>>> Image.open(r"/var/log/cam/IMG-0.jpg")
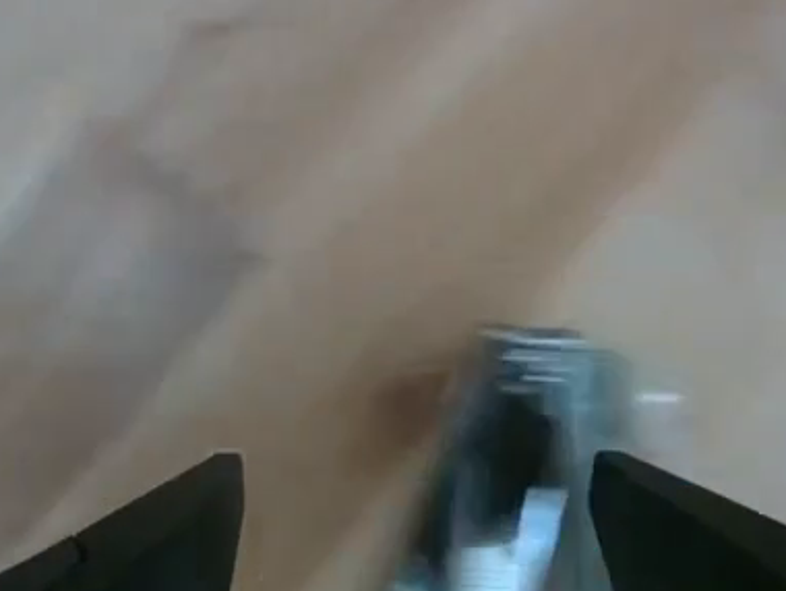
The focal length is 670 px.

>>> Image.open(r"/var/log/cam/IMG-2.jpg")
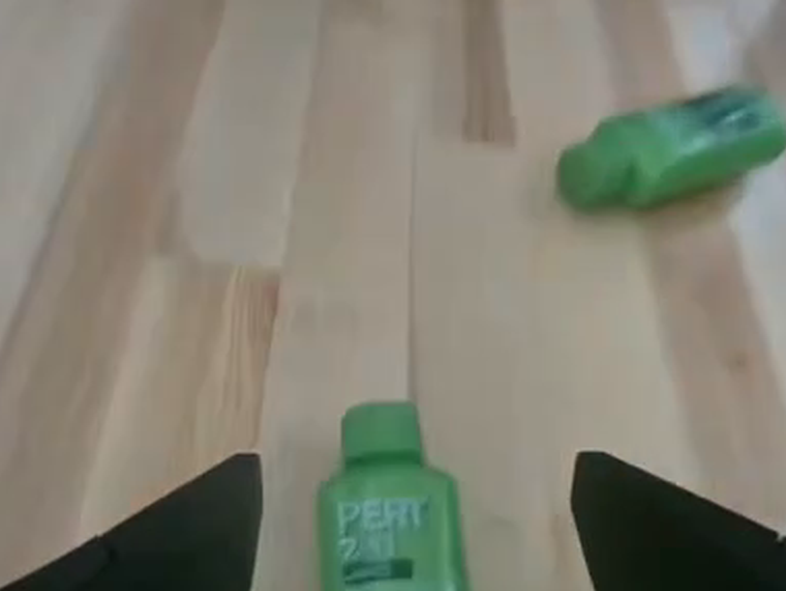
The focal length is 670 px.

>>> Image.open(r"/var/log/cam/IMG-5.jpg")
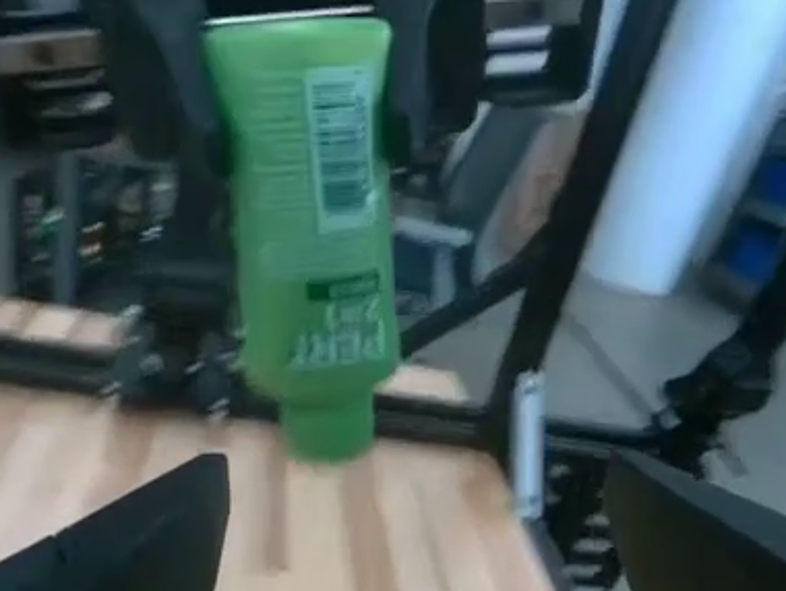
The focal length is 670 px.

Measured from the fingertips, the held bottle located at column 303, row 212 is 6.0 cm away.
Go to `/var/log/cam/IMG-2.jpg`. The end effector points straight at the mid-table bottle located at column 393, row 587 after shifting 0.4 cm to the left and 4.7 cm down.
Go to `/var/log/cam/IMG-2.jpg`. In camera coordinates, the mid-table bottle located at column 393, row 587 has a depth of 15.6 cm.
